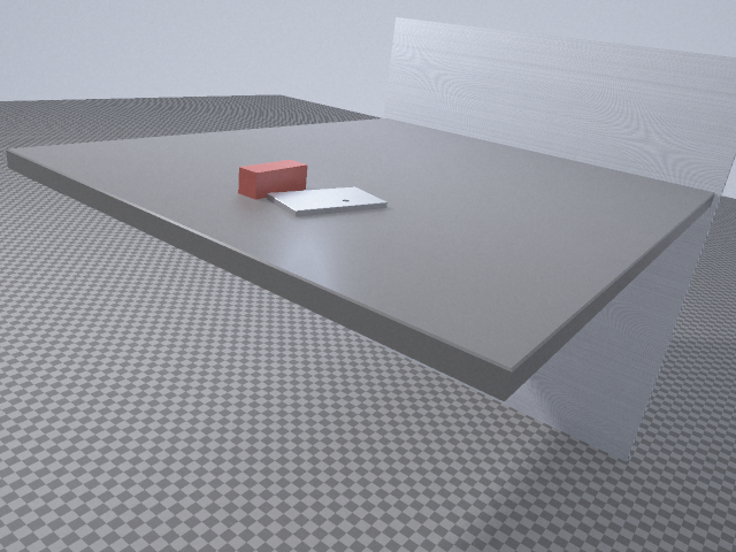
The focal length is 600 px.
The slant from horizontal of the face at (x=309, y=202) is 1°.
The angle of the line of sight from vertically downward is 67°.
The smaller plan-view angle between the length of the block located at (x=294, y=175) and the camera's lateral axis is 53°.
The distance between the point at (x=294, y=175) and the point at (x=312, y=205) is 0.09 meters.
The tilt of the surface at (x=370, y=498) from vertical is 90°.
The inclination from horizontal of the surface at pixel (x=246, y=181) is 90°.
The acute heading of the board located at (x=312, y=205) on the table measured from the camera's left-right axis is 36°.
